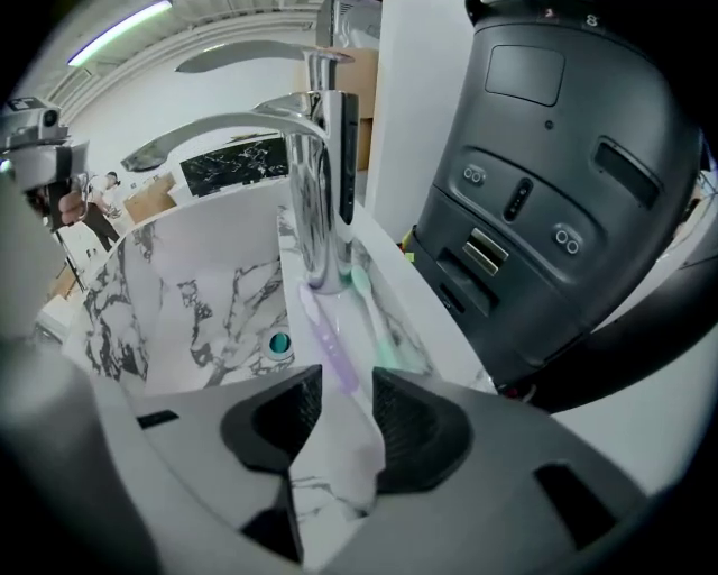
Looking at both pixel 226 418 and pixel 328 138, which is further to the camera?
pixel 328 138

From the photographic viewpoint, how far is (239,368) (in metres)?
0.218

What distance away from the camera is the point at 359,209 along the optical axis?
193 millimetres

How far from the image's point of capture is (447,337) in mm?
100

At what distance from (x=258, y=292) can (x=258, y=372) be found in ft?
0.508

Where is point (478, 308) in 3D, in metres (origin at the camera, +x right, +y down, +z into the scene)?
(0.321, 0.056, 0.365)

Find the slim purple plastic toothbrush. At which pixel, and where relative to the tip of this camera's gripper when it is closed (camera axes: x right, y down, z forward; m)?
[325, 338], offset (-0.013, -0.011, 0.025)

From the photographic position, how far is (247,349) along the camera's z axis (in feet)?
0.783

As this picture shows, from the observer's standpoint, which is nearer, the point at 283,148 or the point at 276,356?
the point at 276,356

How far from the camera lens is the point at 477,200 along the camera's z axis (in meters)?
0.298

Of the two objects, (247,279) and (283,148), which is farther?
(283,148)

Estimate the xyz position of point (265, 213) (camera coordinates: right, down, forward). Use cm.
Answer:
(-15.8, -13.3, 27.8)

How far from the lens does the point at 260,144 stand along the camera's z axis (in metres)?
0.467

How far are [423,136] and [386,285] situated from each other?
2.116ft

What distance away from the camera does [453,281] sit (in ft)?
1.394

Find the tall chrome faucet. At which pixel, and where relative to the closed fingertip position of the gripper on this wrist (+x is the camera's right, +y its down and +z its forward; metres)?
[319, 190], offset (-0.012, -0.111, -0.013)

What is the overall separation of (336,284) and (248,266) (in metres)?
0.299

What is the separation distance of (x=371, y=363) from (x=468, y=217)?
401 mm

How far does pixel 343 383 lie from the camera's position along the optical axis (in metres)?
0.110

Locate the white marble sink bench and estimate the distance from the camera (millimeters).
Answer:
[413, 338], 108 millimeters

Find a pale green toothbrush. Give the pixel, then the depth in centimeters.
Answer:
(377, 325), 13.1 centimeters
